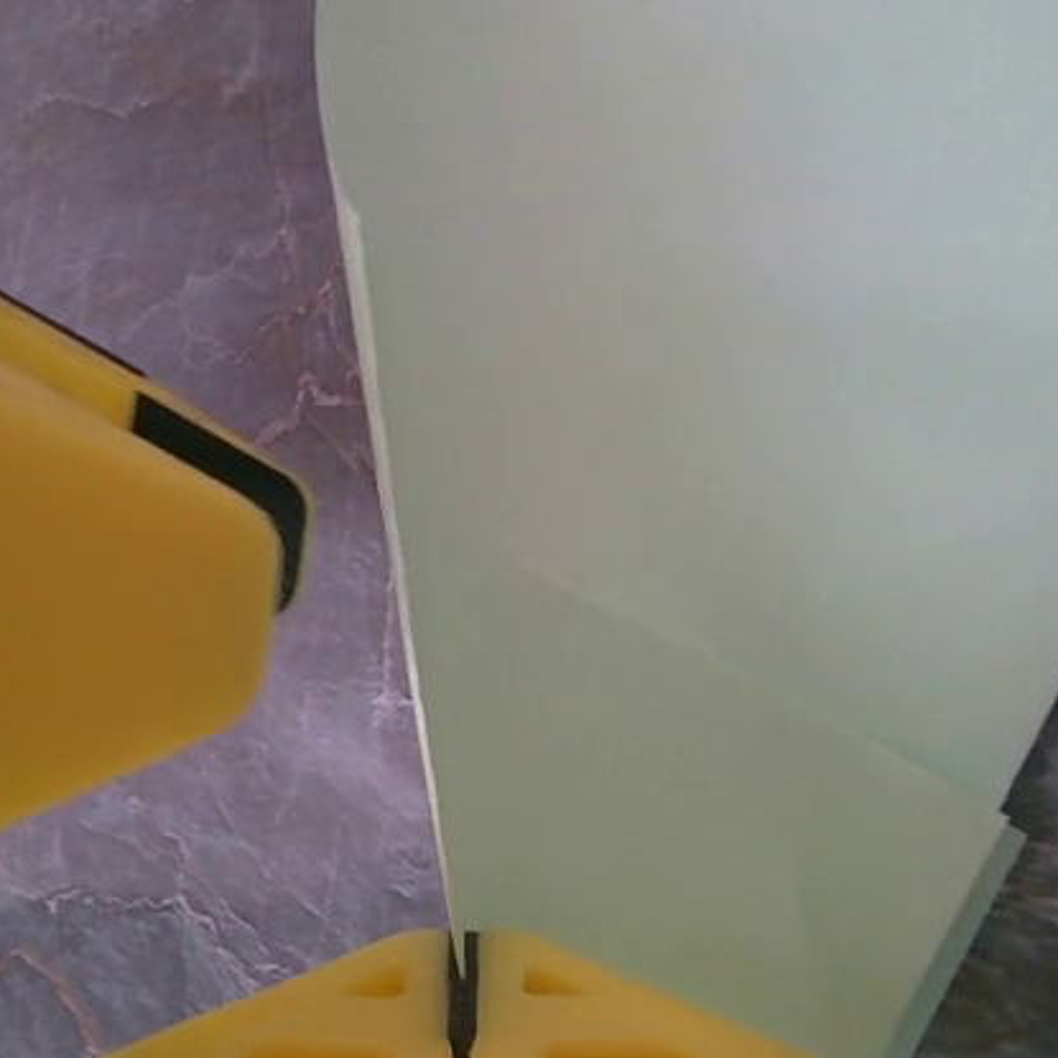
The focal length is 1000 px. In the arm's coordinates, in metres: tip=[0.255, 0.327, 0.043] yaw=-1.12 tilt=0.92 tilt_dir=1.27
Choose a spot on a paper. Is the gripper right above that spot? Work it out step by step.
Paper: pixel (811, 319)
Where the gripper would land: (616, 941)
Gap right in the image: about 0.025 m
Gap up in the image: about 0.065 m
Image right, in the arm's axes = (cos(yaw), sin(yaw)) = (cos(-1.12), sin(-1.12)) = (0.436, -0.900)
Image up, in the arm's axes = (-sin(yaw), cos(yaw)) = (0.900, 0.436)
Move = gap right * image right + gap up * image up = 0.025 * (0.436, -0.900) + 0.065 * (0.900, 0.436) = (0.069, 0.006) m
New position = tip + move = (0.255, 0.327) + (0.069, 0.006) = (0.324, 0.333) m
Distance to move = sqrt(0.069^2 + 0.006^2) = 0.069 m
Lined up (within 0.02 m)? 0.069 >= 0.02, so no
